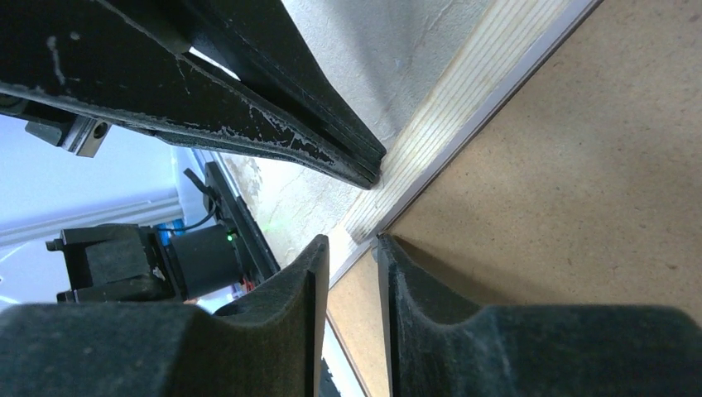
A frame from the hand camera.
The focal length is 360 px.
**From where this photo was taken, how far away is the hardboard seen at (579, 190)? Give it in millimetres.**
82 mm

**From where this photo was taken, how far away is the rail seen at (463, 91)? Give it in millimetres.**
90 mm

**From where this photo was taken, how far away is pixel (613, 246)? Give it in millimetres.**
80 mm

**From where this photo was taken, how far away is pixel (638, 86)? Give it in millimetres.**
69 mm

